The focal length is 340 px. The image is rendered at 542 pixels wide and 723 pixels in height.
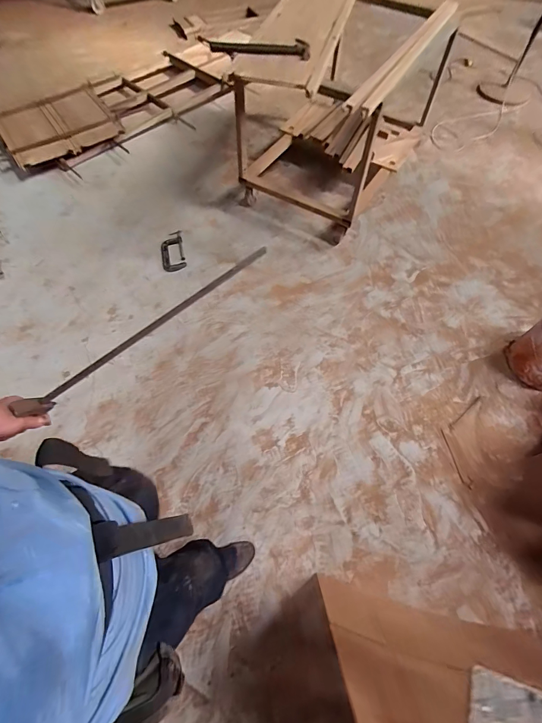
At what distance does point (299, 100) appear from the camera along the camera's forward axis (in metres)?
2.213

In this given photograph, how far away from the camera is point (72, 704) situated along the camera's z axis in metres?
0.244

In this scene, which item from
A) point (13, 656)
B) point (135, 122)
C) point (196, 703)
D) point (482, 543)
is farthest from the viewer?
point (135, 122)

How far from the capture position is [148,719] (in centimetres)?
41.9

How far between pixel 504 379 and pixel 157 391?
1544mm

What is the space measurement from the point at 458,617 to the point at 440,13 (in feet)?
8.762

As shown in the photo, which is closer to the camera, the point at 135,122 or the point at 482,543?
the point at 482,543

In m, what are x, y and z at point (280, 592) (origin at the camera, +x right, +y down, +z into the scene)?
(0.031, 0.774, 1.142)

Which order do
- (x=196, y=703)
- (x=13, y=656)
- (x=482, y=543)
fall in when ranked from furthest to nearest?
(x=482, y=543) → (x=196, y=703) → (x=13, y=656)

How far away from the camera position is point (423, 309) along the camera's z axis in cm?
177.1

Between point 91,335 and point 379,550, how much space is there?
150.7 cm

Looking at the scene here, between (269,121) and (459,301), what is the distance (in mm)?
1766

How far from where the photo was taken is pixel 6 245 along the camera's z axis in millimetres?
1655

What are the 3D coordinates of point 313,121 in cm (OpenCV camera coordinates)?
(28.2, -159.3, 226.3)

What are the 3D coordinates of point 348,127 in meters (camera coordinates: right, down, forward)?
(0.432, -1.302, 1.896)

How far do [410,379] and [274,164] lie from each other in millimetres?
1508

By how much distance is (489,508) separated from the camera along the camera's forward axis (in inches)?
51.02

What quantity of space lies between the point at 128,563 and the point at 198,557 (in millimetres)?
393

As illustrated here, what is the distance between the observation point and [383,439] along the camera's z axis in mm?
1422

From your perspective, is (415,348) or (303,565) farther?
(415,348)

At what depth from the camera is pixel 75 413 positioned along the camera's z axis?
1.390m

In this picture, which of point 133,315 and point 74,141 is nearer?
point 133,315

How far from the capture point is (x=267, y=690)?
3.312 feet
